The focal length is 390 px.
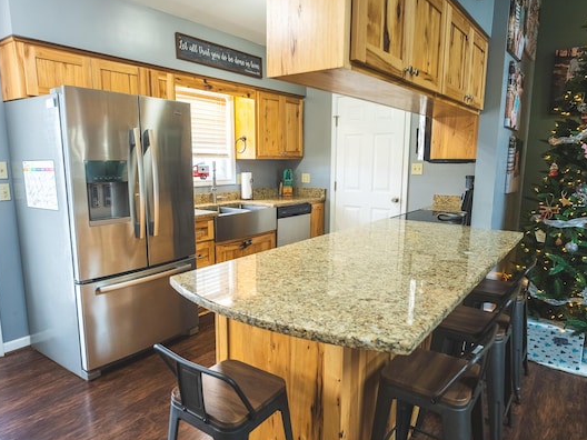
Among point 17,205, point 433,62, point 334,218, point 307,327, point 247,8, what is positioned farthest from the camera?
point 334,218

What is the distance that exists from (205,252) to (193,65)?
65.0 inches

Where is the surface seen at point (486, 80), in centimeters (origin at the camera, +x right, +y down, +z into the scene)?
(130, -94, 268)

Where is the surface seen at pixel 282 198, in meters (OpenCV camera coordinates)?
(-0.13, -0.26, 4.67)

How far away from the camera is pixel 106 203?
2372 millimetres

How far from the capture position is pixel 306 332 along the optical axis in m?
0.93

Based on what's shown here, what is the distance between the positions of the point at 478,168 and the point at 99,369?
9.33ft

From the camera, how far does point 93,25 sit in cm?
272

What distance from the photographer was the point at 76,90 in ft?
7.05

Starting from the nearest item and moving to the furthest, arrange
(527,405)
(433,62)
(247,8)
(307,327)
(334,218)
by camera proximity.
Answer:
(307,327) → (433,62) → (527,405) → (247,8) → (334,218)

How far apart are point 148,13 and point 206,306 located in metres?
2.81

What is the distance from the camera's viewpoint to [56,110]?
7.14 feet

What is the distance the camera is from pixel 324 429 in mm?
1265

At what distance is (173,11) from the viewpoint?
315cm

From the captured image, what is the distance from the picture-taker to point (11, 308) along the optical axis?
8.86 feet

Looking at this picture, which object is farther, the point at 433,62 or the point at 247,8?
the point at 247,8

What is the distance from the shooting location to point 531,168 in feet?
12.3

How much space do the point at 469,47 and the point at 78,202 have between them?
240 centimetres

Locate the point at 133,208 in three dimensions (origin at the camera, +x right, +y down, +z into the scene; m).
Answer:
(-1.00, -0.07, 2.44)

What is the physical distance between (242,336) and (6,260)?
2160 millimetres

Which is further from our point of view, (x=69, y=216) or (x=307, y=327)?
(x=69, y=216)

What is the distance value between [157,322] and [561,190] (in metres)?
2.91
